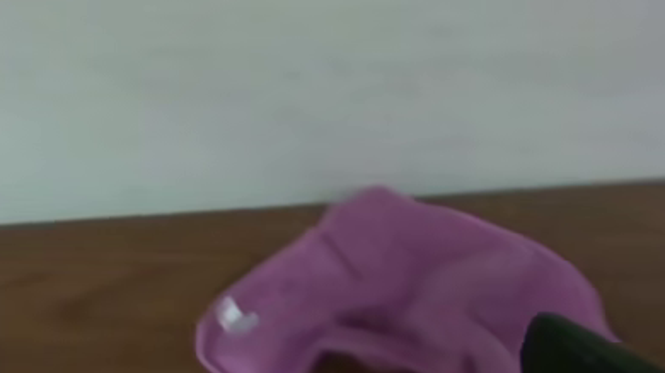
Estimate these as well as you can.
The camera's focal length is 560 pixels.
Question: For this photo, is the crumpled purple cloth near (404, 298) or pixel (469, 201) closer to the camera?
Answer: the crumpled purple cloth near (404, 298)

